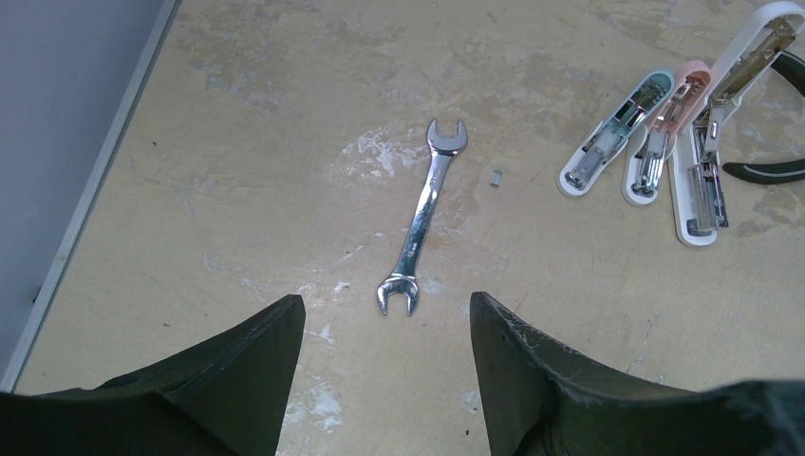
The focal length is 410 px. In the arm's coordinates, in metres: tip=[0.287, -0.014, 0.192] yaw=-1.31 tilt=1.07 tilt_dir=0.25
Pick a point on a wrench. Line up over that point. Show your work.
Wrench: pixel (398, 284)
Going straight down, the gripper lands at: (393, 316)
Offset right in the image ≈ 0.004 m
Offset up in the image ≈ 0.025 m
Image right, in the arm's axes = (cos(yaw), sin(yaw)) = (cos(-1.31), sin(-1.31)) = (0.258, -0.966)
Image up, in the arm's axes = (-sin(yaw), cos(yaw)) = (0.966, 0.258)
Move = offset right * image right + offset up * image up = 0.004 * (0.258, -0.966) + 0.025 * (0.966, 0.258) = (0.025, 0.003) m
New position = tip + move = (0.287, -0.014) + (0.025, 0.003) = (0.312, -0.011) m
Distance to move = sqrt(0.025^2 + 0.003^2) = 0.025 m
Lined up already (within 0.02 m)? 0.025 >= 0.02, so no
